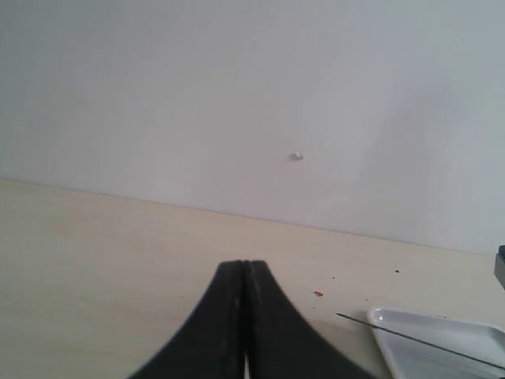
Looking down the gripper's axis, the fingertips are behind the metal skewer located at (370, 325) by 301mm.
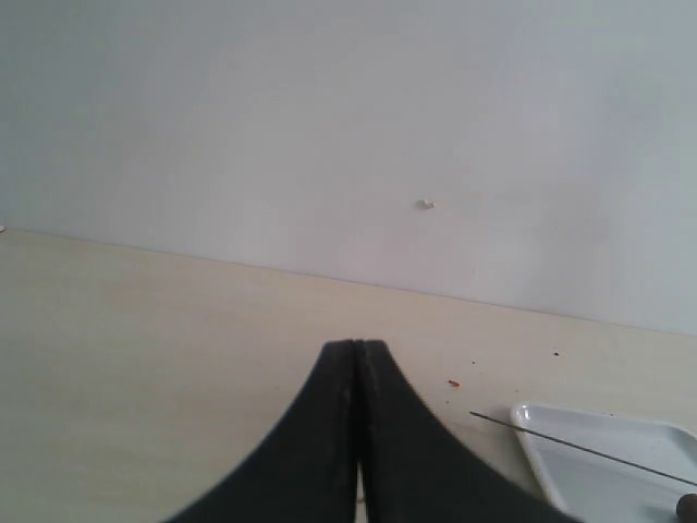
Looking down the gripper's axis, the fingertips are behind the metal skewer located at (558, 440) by 288mm.
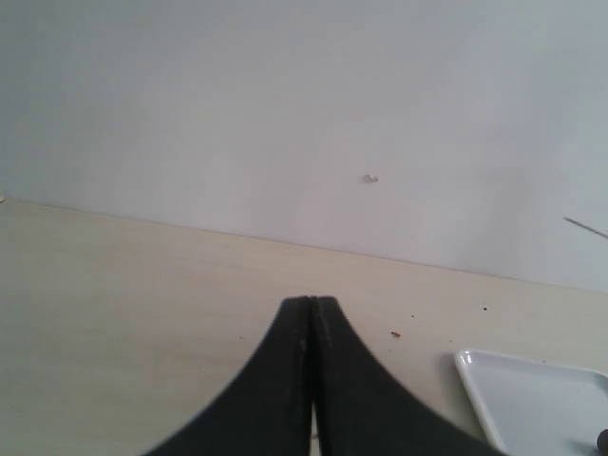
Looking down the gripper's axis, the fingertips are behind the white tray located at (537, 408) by 263mm.
